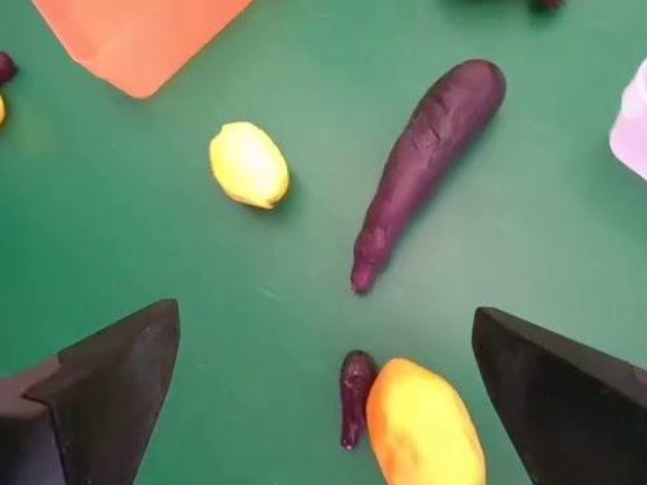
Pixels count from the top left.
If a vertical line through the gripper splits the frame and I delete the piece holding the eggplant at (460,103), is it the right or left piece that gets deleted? right
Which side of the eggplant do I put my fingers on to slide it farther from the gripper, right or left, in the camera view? left
